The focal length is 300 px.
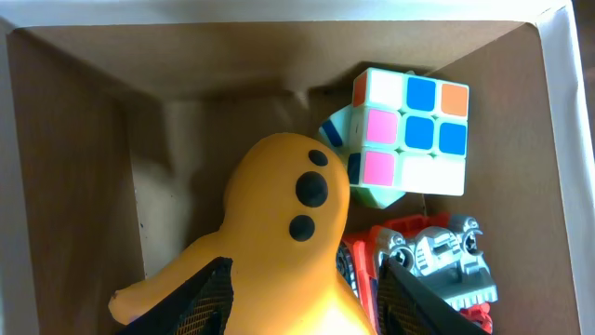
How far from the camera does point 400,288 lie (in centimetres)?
7.3

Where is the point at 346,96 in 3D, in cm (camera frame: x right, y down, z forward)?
(3.1, -4.7, 20.0)

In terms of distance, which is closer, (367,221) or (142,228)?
(142,228)

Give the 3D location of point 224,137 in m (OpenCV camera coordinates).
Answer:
(-0.045, -0.018, 0.182)

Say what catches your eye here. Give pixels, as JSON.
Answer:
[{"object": "orange-yellow toy", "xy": [278, 214]}]

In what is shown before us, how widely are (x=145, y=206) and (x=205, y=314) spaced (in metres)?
0.116

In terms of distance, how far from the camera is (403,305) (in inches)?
2.75

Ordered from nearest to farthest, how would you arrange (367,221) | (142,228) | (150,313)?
1. (150,313)
2. (142,228)
3. (367,221)

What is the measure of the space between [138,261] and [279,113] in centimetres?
11.9

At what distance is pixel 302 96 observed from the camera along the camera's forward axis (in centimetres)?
19.4

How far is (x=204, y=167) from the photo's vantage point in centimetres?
17.9

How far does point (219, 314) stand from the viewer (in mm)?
87

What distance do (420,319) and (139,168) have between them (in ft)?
0.535

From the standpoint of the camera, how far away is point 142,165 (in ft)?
0.565

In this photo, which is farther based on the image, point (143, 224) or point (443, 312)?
point (143, 224)

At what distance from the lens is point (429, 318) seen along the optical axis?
0.199ft

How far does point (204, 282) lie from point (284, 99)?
13.7 cm

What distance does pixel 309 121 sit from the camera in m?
0.194
